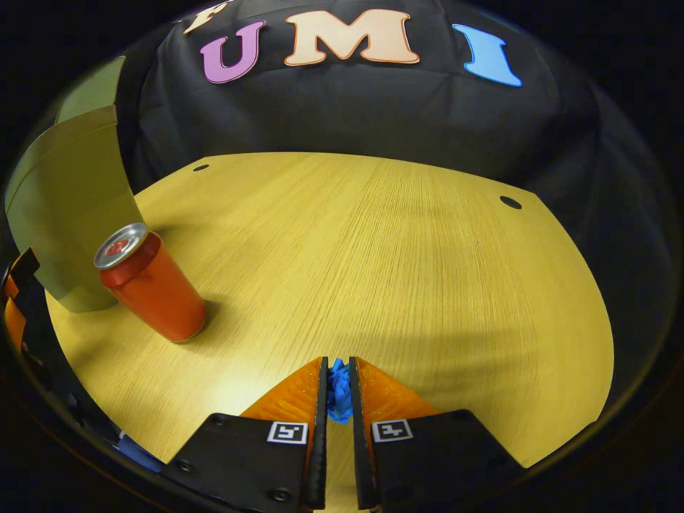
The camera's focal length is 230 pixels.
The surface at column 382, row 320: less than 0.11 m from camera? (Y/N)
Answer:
N
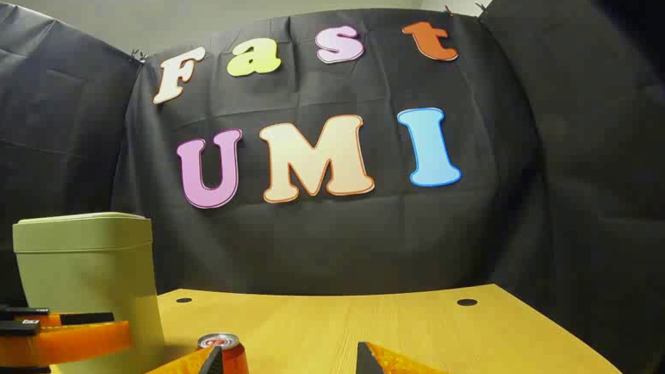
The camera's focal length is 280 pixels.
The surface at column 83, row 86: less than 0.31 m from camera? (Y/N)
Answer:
N
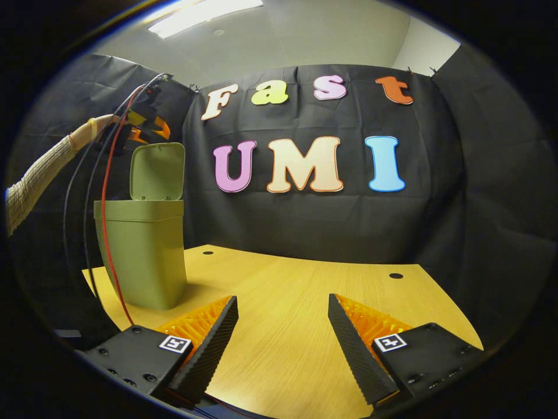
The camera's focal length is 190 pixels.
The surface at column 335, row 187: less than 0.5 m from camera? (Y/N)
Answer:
N
